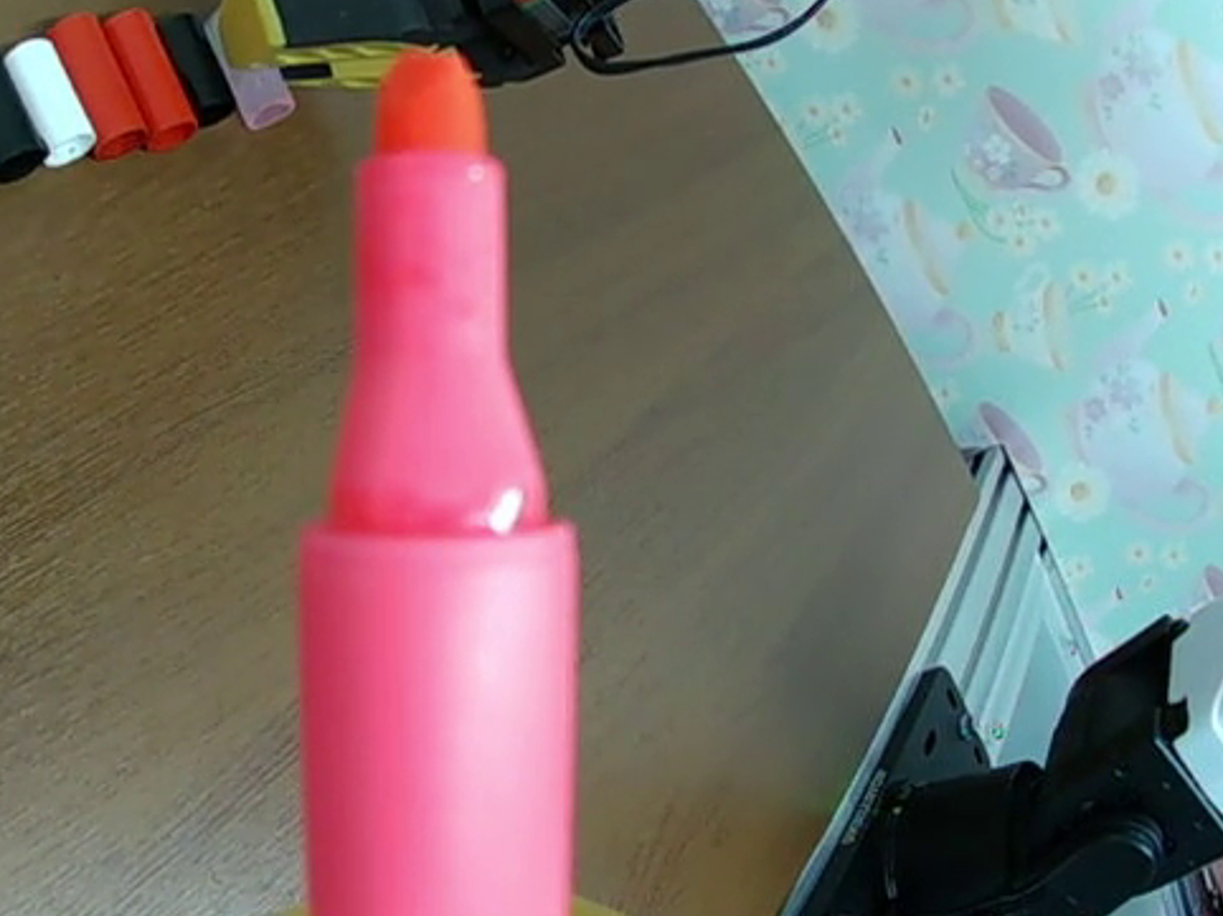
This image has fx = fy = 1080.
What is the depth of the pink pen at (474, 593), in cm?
5.5
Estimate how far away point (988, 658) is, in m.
0.476
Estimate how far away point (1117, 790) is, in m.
0.267
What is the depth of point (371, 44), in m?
0.255
